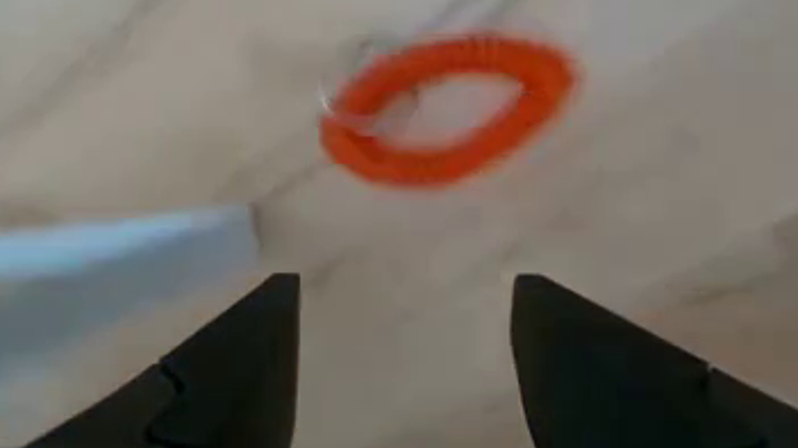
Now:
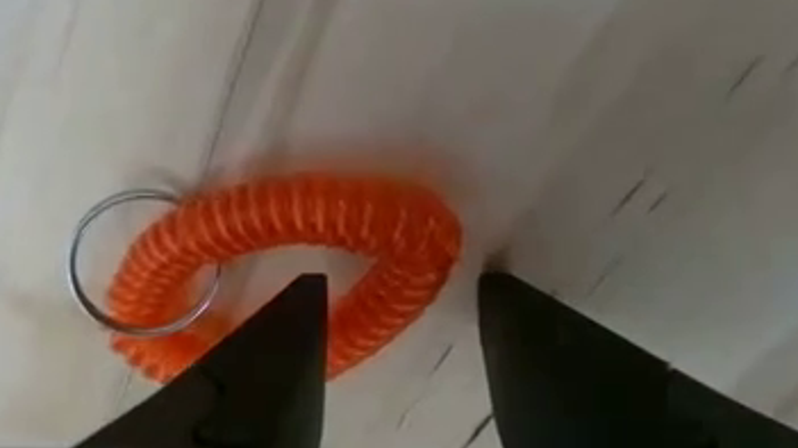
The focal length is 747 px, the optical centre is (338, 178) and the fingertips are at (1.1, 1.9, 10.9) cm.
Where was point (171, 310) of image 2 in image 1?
[367, 105]
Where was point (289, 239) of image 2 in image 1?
[473, 69]
